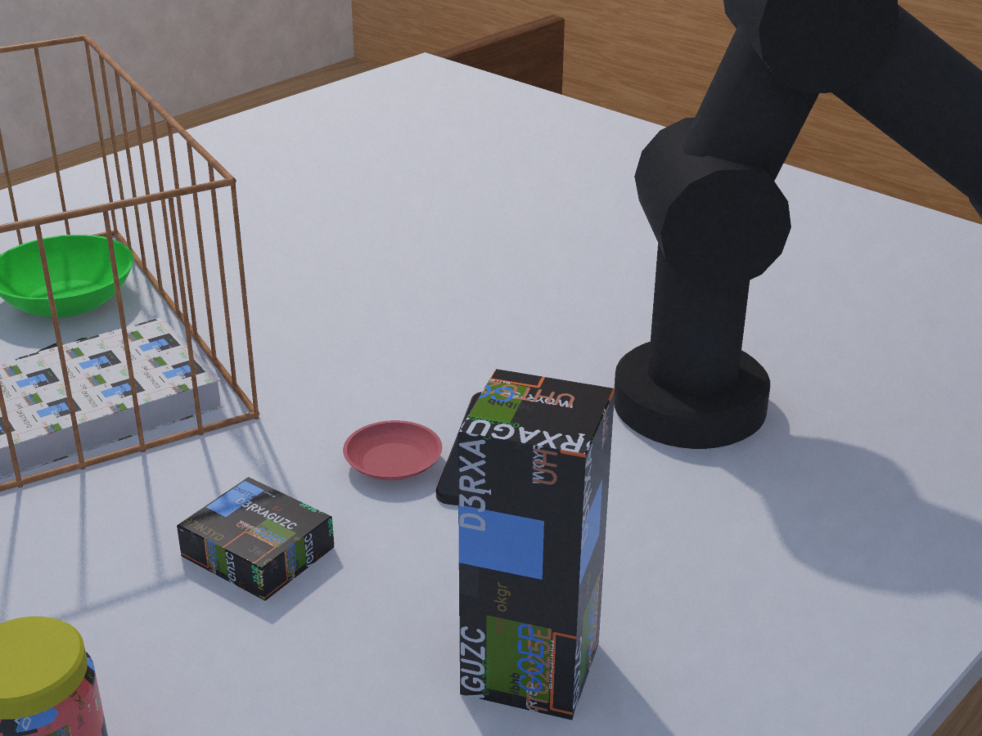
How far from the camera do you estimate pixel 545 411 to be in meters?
0.749

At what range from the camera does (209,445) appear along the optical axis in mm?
1068

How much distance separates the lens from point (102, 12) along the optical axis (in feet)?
10.860

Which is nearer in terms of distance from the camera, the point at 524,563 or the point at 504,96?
the point at 524,563

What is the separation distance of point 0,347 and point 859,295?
2.637 ft

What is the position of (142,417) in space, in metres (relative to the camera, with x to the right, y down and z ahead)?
(-0.281, 0.040, 1.077)

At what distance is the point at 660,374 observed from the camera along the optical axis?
107.5 cm

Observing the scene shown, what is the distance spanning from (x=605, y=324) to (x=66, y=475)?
1.631 feet

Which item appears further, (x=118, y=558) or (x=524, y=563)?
(x=118, y=558)

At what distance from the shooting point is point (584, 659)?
2.709ft

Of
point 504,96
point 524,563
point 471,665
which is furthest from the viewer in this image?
point 504,96

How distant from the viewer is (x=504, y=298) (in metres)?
1.281

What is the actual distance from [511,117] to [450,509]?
820mm

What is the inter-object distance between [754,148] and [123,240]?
0.700 meters

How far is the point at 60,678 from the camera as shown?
2.300 ft

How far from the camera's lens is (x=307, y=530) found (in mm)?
928

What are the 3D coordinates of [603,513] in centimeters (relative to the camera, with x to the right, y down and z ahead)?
(6.8, 8.8, 80.5)

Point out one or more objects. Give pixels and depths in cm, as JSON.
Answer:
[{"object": "bowl", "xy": [67, 273], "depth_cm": 130.2}]
